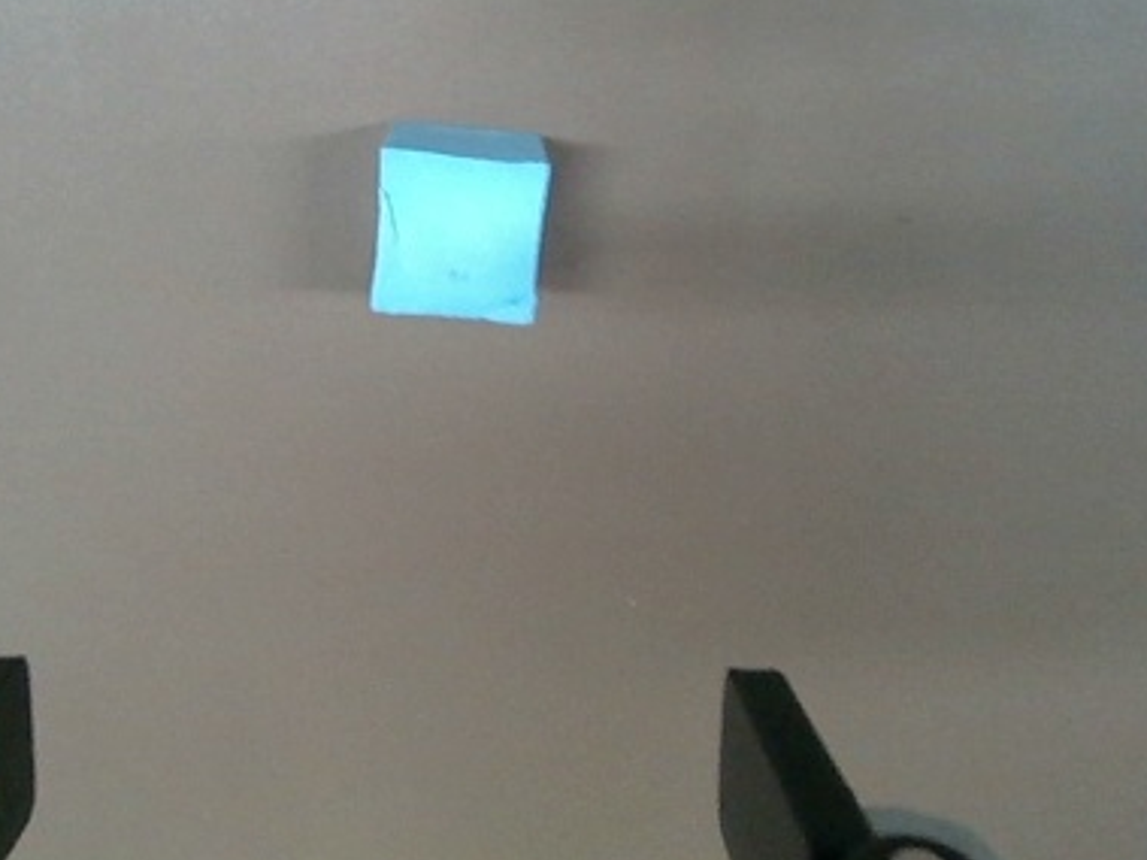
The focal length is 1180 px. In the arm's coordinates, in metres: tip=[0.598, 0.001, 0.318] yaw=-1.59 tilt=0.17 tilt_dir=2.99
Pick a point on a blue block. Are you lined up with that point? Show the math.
Blue block: pixel (461, 225)
Going straight down, the gripper lands at: (438, 274)
Offset right in the image ≈ 0.009 m
Offset up in the image ≈ 0.017 m
Image right, in the arm's axes = (cos(yaw), sin(yaw)) = (cos(-1.59), sin(-1.59)) = (-0.019, -1.000)
Image up, in the arm's axes = (-sin(yaw), cos(yaw)) = (1.000, -0.019)
Move = offset right × image right + offset up × image up = 0.009 × (-0.019, -1.000) + 0.017 × (1.000, -0.019) = (0.017, -0.009) m
Target = tip + move = (0.598, 0.001) + (0.017, -0.009) = (0.615, -0.008) m
Length of the move = √(0.017² + (-0.009)²) = 0.019 m
Lined up (within 0.02 m)? 0.019 < 0.02, so yes
